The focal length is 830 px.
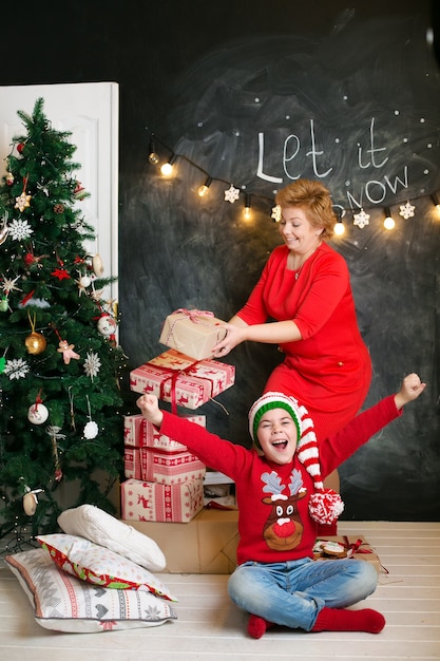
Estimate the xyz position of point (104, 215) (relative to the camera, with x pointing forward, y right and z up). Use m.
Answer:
(4.39, -0.61, 0.61)

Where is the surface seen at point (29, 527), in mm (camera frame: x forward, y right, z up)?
(4195, -968, -997)

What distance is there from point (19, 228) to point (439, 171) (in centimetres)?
213

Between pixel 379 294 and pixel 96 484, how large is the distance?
67.8 inches

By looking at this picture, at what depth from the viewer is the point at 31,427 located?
371 cm

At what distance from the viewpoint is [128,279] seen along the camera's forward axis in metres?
4.39

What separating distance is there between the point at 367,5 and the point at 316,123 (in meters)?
0.65

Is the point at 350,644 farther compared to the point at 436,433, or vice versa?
the point at 436,433

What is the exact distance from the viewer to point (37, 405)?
138 inches

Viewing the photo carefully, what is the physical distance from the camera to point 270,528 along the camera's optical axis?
3027 millimetres

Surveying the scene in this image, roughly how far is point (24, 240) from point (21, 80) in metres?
1.24

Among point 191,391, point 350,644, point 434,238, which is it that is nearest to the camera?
point 350,644

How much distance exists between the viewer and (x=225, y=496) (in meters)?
4.02

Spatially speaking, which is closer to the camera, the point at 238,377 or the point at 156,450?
the point at 156,450

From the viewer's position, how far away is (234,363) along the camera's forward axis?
434cm

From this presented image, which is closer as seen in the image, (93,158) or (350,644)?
(350,644)

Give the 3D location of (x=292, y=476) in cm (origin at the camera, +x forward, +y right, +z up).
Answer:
(309, 27, -55)

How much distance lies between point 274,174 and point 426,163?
0.78 m

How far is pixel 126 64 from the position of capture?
4.38 meters

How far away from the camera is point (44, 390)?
143 inches

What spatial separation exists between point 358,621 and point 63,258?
6.51 feet

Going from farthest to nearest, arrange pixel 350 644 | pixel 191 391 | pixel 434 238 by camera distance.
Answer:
pixel 434 238, pixel 191 391, pixel 350 644

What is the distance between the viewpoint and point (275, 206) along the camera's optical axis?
169 inches
